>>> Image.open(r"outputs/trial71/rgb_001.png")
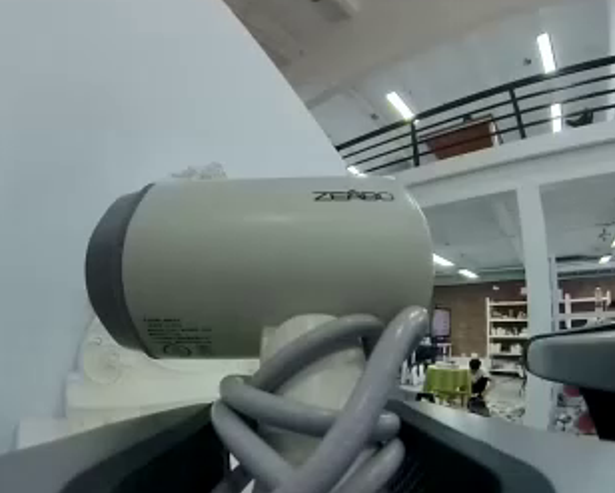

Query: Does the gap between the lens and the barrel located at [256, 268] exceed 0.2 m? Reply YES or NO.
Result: NO
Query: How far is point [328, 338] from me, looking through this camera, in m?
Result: I'd say 0.09 m.
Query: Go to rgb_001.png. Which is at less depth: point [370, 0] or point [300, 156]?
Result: Looks like point [300, 156].
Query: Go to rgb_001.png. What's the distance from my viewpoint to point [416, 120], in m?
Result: The depth is 3.59 m.
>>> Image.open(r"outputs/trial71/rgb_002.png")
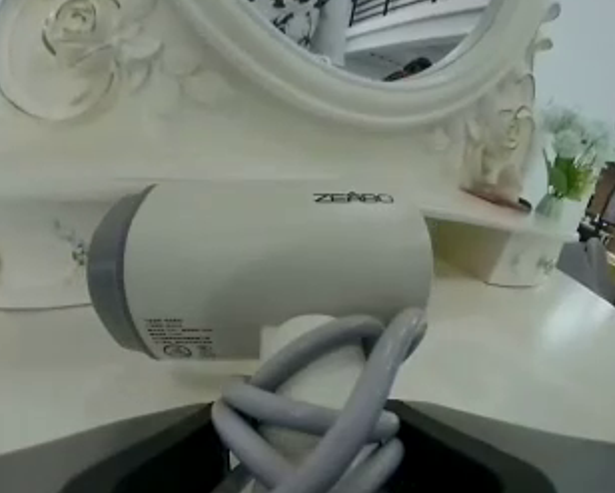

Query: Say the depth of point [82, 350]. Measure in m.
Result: 0.16 m.
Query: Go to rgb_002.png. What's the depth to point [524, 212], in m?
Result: Roughly 0.38 m from the viewpoint.
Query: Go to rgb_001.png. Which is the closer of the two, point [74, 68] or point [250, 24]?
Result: Point [74, 68], by the look of it.
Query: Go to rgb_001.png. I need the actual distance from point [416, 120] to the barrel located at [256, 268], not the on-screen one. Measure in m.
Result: Straight line: 4.10 m.
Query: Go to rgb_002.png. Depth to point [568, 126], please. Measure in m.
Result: I'd estimate 0.37 m.
